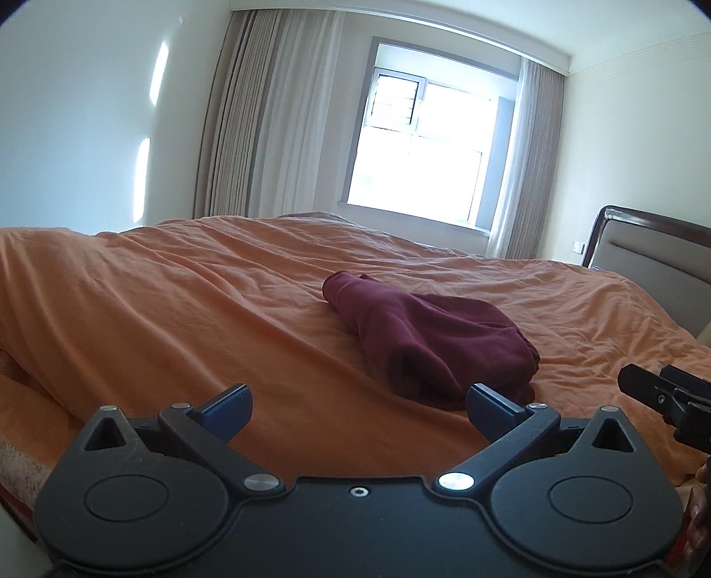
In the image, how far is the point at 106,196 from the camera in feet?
4.923

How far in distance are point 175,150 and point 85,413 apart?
2.657 m

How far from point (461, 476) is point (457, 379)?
25.4 cm

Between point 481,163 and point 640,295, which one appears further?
point 481,163

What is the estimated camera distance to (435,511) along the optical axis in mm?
52

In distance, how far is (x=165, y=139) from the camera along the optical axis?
6.475ft

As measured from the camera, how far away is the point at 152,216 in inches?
82.50

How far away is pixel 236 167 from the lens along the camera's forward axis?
8.828ft

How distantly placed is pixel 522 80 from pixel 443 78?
3.133 ft

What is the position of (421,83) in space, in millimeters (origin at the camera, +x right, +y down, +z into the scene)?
(695, -2527, 3134)

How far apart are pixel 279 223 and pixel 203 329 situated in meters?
0.628

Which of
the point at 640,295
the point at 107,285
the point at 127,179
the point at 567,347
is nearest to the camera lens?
the point at 107,285

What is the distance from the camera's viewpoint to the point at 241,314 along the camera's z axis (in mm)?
346

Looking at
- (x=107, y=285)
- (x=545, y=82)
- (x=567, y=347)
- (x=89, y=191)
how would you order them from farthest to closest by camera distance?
(x=545, y=82) > (x=89, y=191) > (x=567, y=347) > (x=107, y=285)

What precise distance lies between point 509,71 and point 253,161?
2.680m

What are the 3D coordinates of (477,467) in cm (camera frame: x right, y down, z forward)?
(2.6, 3.6, 6.5)

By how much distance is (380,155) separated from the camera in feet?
11.086

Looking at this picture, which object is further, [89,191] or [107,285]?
[89,191]

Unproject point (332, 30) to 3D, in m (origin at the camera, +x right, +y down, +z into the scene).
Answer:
(-0.258, -2.514, 2.263)

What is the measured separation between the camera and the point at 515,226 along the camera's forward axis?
283.6 cm

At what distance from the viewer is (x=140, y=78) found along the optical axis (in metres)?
1.393

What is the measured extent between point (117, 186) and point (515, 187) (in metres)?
3.196

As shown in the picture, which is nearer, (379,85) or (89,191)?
(89,191)
